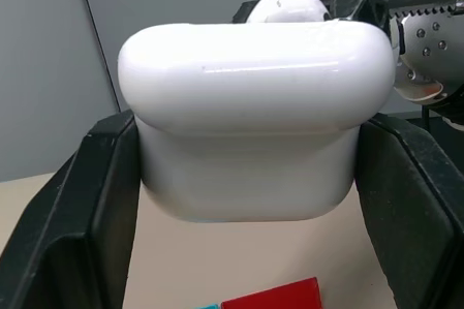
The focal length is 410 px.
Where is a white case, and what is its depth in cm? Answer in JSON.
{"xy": [255, 119], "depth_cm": 7.3}
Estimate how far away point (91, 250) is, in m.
0.06
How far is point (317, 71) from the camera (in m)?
0.07
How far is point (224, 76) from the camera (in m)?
0.07
